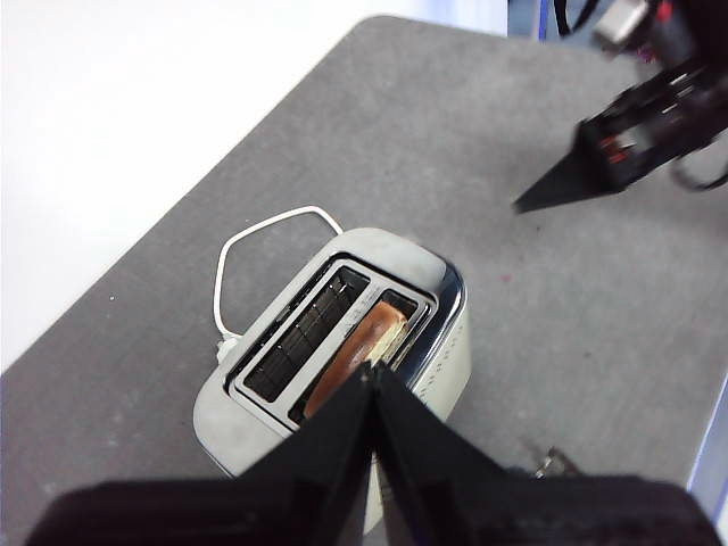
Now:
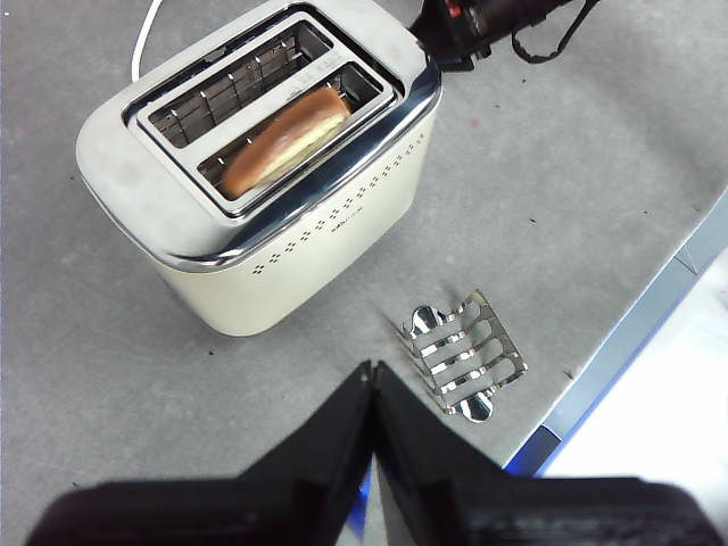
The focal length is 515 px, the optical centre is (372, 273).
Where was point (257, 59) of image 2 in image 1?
[316, 305]
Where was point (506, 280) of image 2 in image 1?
[582, 420]
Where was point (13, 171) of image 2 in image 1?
[137, 428]
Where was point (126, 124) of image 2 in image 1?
[228, 393]
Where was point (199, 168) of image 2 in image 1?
[290, 415]
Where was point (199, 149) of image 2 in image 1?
[287, 398]
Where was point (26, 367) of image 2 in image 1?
out of view
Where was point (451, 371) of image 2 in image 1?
hidden
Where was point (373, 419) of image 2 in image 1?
on the gripper
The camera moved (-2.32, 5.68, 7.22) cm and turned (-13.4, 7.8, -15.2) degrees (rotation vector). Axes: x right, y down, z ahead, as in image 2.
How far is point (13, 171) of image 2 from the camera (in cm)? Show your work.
In image 1: (137, 428)
Lens distortion: small
Without the rotation = (137, 428) rotated by (13.4, -7.8, 15.2) degrees = (36, 233)
Disparity in y = 233 - 171 = 62 px
Pixels from centre = 233 - 273 = -40 px
Depth = (focal length × move down - pixels from centre × move ahead) / disparity = (515 × 5.68 - (-40) × 7.22) / 62 = (2925.2 - (-288.8)) / 62 = 3214 / 62 = 51.8 cm
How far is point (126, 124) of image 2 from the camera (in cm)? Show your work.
In image 1: (228, 393)
Lens distortion: small
Without the rotation = (228, 393) rotated by (13.4, -7.8, 15.2) degrees = (141, 222)
Disparity in y = 222 - 124 = 98 px
Pixels from centre = 222 - 273 = -51 px
Depth = (focal length × move down - pixels from centre × move ahead) / disparity = (515 × 5.68 - (-51) × 7.22) / 98 = (2925.2 - (-368.22)) / 98 = 3293.42 / 98 = 33.6 cm
